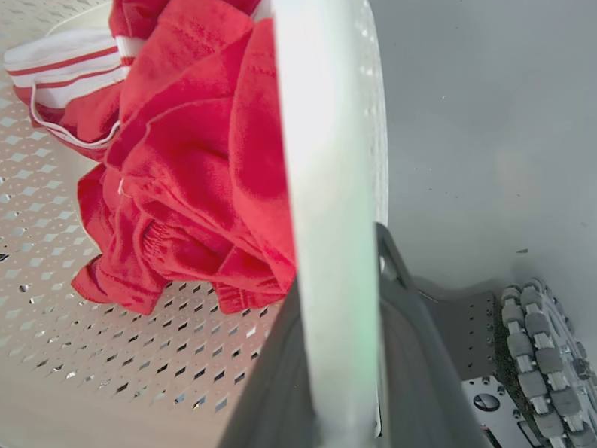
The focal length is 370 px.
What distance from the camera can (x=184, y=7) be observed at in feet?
0.550

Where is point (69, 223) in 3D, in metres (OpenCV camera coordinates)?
(-0.163, -0.001, 0.285)

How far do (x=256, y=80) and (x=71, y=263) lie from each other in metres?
0.207

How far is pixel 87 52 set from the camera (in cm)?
25.0

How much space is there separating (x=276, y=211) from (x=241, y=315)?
0.110 metres

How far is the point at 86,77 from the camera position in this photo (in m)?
0.257

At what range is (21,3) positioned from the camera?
9.49 inches

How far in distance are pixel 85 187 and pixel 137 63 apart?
12.0 centimetres

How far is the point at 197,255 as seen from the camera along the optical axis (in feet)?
0.677

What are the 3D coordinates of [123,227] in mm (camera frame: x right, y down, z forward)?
(-98, 2, 222)

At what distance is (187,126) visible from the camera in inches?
7.09

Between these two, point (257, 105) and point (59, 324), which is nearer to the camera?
point (257, 105)

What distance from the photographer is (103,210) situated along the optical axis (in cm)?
25.8

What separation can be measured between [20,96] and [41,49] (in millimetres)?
38

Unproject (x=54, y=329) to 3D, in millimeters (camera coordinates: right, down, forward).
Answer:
(-146, 63, 242)

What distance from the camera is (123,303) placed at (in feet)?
0.767

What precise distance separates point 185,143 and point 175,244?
2.19 inches

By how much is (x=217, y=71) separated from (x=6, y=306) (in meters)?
0.201

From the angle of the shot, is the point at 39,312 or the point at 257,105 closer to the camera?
the point at 257,105

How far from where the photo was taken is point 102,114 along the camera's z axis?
252mm
